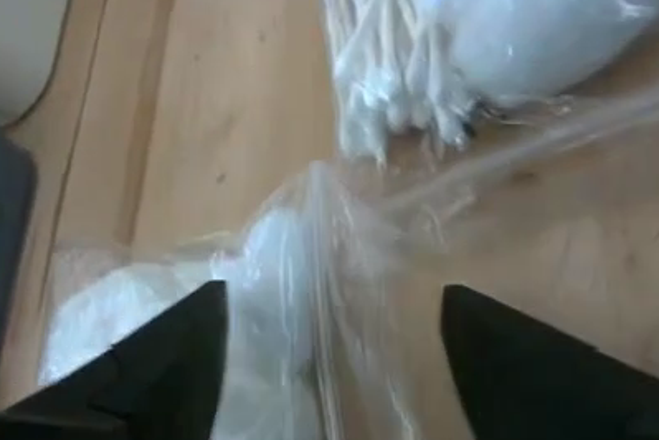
**Question:** left/right distance from the fingertips to the puff packet seen at 291,298
**Answer:** 0.01m to the left

**Question:** Work out how far the puff packet seen at 291,298 is from the camera's viewpoint.
(a) 0.23m (b) 0.12m
**Answer:** b

